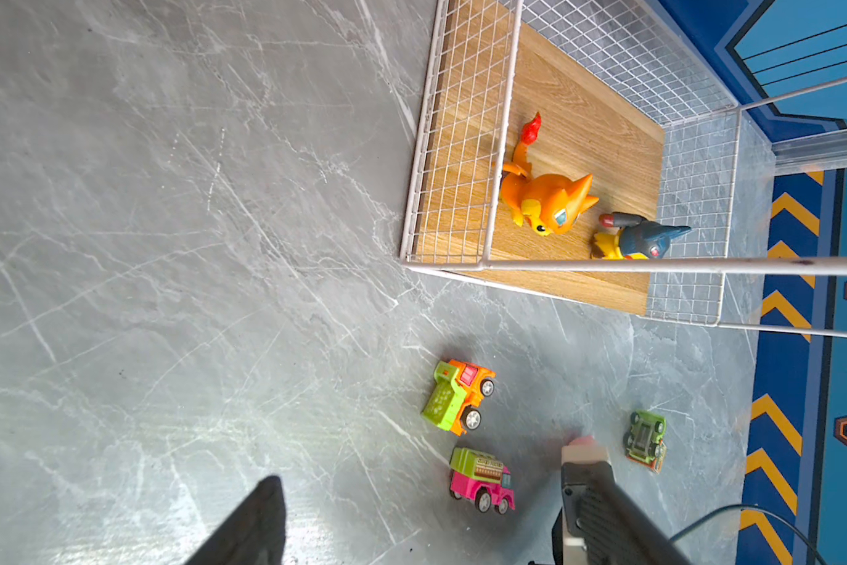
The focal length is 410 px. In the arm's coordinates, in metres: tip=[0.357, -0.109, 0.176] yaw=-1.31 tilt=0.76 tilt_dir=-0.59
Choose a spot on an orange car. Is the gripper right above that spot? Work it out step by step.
Orange car: pixel (459, 396)
Where the gripper would land: (258, 364)
Offset right in the image ≈ 0.119 m
Offset up in the image ≈ -0.032 m
Image right, in the arm's axes = (cos(yaw), sin(yaw)) = (cos(-1.31), sin(-1.31)) = (0.258, -0.966)
Image up, in the arm's axes = (-sin(yaw), cos(yaw)) = (0.966, 0.258)
Move = offset right * image right + offset up * image up = 0.119 * (0.258, -0.966) + (-0.032) * (0.966, 0.258) = (0.000, -0.123) m
New position = tip + move = (0.357, -0.109) + (0.000, -0.123) = (0.357, -0.232) m
Distance to move = sqrt(0.000^2 + (-0.123)^2) = 0.123 m
Lined up (within 0.02 m)? 0.123 >= 0.02, so no
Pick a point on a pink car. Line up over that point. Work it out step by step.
Pink car: pixel (482, 480)
Where the gripper would land: (258, 364)
Offset right in the image ≈ 0.140 m
Offset up in the image ≈ -0.090 m
Image right, in the arm's axes = (cos(yaw), sin(yaw)) = (cos(-1.31), sin(-1.31)) = (0.258, -0.966)
Image up, in the arm's axes = (-sin(yaw), cos(yaw)) = (0.966, 0.258)
Move = offset right * image right + offset up * image up = 0.140 * (0.258, -0.966) + (-0.090) * (0.966, 0.258) = (-0.051, -0.158) m
New position = tip + move = (0.357, -0.109) + (-0.051, -0.158) = (0.306, -0.267) m
Distance to move = sqrt((-0.051)^2 + (-0.158)^2) = 0.166 m
Already lined up (within 0.02 m)? 0.166 >= 0.02, so no
